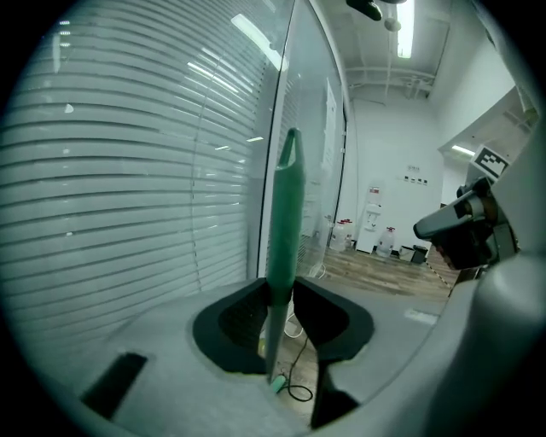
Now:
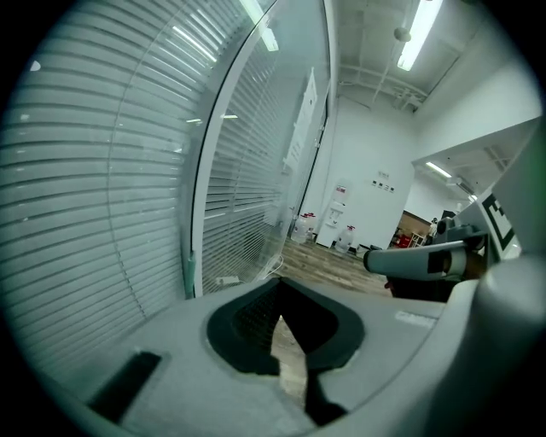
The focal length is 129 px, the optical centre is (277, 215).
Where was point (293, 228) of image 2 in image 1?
[331, 236]
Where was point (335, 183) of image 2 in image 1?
[368, 185]
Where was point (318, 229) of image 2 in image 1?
[357, 234]
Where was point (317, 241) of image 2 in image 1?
[357, 247]
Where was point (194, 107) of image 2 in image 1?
[256, 120]
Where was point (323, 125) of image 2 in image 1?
[344, 130]
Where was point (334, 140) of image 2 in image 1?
[358, 142]
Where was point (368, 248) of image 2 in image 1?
[411, 249]
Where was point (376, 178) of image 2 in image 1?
[407, 173]
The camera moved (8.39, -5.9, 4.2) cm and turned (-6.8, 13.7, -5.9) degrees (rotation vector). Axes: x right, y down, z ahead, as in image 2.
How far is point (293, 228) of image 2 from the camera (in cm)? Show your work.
In image 1: (331, 236)
Lens distortion: small
Without the rotation = (331, 236) rotated by (6.8, -13.7, 5.9) degrees = (296, 223)
Parallax in y = 223 - 228 = -5 px, too small to triangulate
Depth ≈ 233.0 cm
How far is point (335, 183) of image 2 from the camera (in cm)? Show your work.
In image 1: (368, 185)
Lens distortion: too large to triangulate
Depth ≈ 235.5 cm
